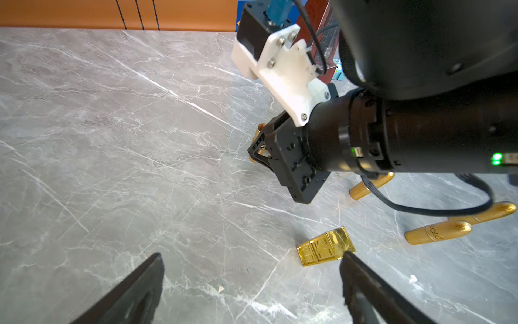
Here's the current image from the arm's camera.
sideways alignment to the square gold cap at (325, 248)	Right: 69 mm
tool tip to the square gold cap at (325, 248) along axis	57 mm
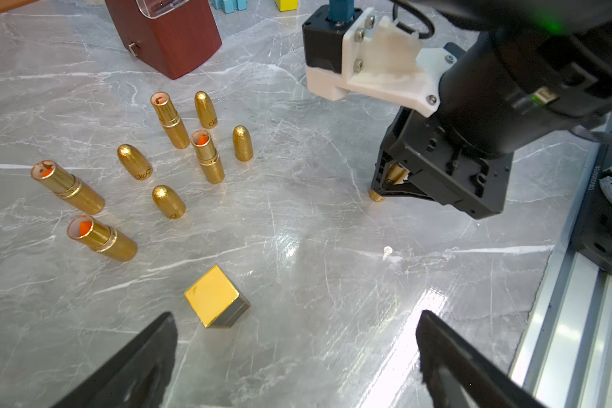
sideways alignment to the lipstick at (395, 173)	Right: 82 mm
tool tip to the lipstick at (395, 173) along axis	127 mm
